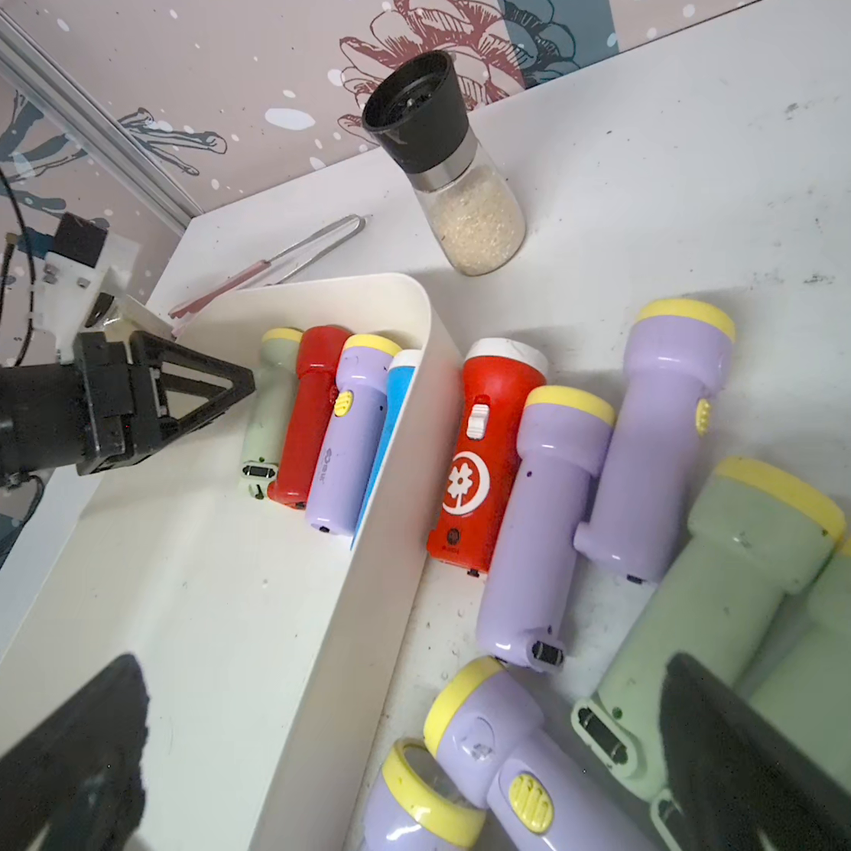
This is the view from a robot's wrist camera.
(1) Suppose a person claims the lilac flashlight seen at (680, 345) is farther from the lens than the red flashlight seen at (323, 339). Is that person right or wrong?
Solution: Wrong.
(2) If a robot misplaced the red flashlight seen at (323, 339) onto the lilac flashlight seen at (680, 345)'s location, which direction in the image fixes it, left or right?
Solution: Left.
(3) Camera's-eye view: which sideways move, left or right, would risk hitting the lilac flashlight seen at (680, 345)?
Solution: Right.
